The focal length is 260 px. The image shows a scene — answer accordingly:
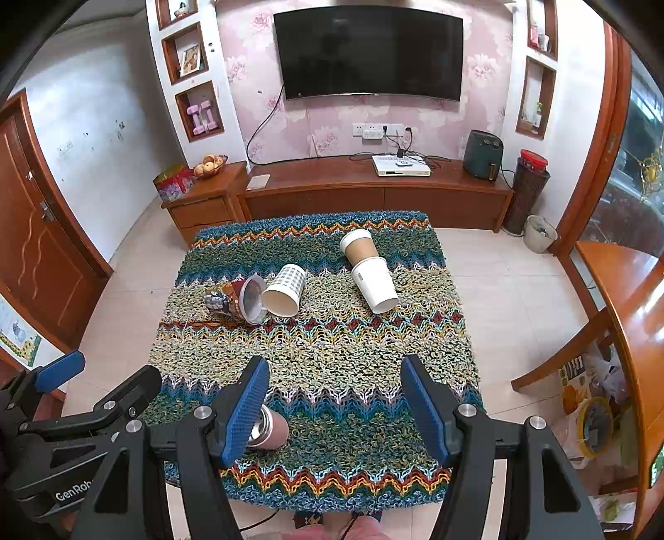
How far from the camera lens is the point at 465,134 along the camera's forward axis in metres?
1.329

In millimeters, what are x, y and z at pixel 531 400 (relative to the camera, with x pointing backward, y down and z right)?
(-858, 501, 913)

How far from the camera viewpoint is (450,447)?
0.062 m

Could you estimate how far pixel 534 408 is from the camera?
32.82 inches

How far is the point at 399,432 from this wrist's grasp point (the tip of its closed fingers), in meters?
0.284

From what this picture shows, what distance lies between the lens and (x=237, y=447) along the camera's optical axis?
2.68 inches

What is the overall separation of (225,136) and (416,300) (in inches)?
60.87

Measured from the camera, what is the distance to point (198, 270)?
1.881 ft

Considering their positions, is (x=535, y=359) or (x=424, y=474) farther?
(x=535, y=359)

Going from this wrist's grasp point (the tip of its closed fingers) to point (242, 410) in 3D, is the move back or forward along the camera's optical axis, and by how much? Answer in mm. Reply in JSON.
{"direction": "back", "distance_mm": 50}

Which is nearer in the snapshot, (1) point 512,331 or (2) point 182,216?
(1) point 512,331

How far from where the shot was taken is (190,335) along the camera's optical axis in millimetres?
465

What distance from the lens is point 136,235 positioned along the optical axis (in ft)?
6.142

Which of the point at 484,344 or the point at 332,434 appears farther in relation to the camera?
the point at 484,344

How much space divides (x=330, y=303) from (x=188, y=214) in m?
1.295

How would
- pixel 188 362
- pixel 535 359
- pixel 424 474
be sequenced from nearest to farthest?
1. pixel 424 474
2. pixel 188 362
3. pixel 535 359

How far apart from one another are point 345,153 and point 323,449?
5.491ft

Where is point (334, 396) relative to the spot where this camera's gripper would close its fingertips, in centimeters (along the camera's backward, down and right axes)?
(-25.1, 12.6, -0.3)

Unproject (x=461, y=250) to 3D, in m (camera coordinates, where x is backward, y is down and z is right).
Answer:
(-1.427, -0.261, 0.770)

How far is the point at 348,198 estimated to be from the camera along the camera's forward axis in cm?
138.3

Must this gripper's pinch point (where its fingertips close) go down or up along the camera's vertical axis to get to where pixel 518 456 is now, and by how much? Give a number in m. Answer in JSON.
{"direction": "down", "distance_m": 0.017}

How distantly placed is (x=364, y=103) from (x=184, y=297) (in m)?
1.459

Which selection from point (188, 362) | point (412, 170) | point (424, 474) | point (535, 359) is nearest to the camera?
point (424, 474)

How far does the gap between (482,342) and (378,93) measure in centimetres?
146.6

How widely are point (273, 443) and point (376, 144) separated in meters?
1.697

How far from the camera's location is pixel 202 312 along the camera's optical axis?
493mm

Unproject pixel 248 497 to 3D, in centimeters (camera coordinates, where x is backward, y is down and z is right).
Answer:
(-28.1, 31.0, -13.4)
